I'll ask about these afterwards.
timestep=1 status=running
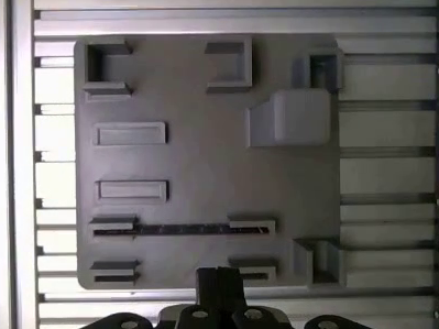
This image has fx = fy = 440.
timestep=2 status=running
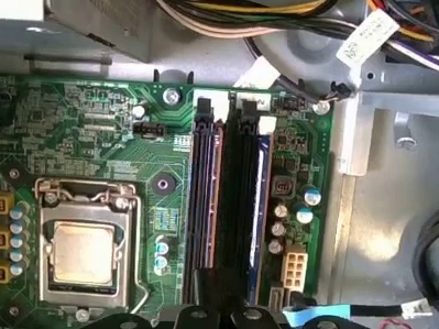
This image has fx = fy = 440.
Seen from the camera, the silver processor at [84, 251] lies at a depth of 21.3cm.
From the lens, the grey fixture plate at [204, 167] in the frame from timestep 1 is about 35.5cm away.
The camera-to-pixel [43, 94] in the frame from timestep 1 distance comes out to 34.9cm.
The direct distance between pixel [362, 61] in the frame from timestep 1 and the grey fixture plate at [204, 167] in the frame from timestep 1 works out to 16.1cm.
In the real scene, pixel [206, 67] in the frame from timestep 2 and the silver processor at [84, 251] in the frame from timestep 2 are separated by 11.0cm, point to point.
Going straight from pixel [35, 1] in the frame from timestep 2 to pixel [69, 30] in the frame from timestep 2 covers 1.4cm.
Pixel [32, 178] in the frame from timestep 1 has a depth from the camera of 35.0cm.
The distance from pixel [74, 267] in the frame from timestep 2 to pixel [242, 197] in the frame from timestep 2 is 9.2cm.
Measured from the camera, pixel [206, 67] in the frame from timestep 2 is 21.5cm away.
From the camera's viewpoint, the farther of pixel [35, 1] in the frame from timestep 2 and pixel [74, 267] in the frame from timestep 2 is pixel [74, 267] in the frame from timestep 2.
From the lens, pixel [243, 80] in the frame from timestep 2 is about 21.4cm away.
